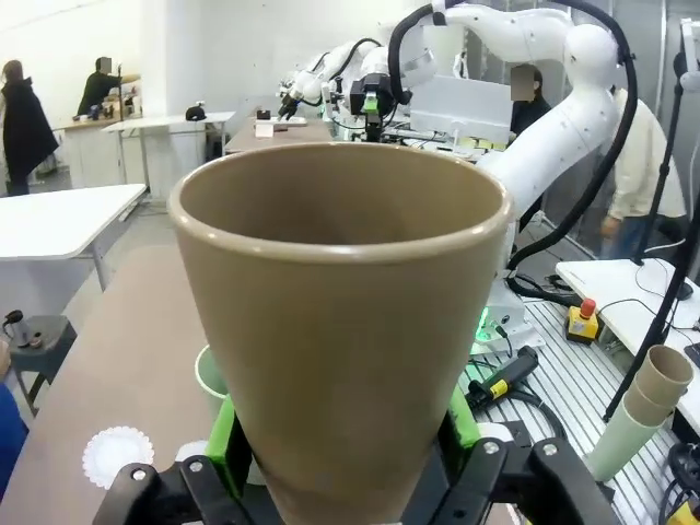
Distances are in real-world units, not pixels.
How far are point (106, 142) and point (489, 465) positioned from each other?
4.22 metres

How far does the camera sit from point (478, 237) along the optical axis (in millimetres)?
63

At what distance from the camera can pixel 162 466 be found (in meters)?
0.38

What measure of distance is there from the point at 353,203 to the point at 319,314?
65 millimetres

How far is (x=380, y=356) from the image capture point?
0.07 meters

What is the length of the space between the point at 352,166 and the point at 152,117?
12.631ft

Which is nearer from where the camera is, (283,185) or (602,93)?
(283,185)

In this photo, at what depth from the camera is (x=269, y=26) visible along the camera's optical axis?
14.258 ft

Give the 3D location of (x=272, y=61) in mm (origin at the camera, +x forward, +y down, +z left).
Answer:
(4587, -2622, 963)

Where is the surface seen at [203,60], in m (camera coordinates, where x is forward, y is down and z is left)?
(4.326, -2.588, 1.815)

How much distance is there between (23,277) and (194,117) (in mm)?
1845

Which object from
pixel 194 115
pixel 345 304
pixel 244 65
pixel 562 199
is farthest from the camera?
pixel 244 65

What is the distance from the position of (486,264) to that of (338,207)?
6.2 cm

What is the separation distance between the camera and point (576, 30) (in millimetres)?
535

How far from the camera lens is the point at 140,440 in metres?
0.41

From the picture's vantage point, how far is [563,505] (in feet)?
0.23

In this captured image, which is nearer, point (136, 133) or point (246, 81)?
point (136, 133)

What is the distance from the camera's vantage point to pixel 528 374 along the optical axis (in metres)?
0.75

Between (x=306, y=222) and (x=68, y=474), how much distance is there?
466mm

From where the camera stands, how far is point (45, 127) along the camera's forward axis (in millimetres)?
2790

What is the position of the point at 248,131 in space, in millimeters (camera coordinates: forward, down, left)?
(2281, -817, 604)

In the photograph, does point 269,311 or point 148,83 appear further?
point 148,83

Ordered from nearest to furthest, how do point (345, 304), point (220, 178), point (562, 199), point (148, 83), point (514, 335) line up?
point (345, 304), point (220, 178), point (514, 335), point (148, 83), point (562, 199)
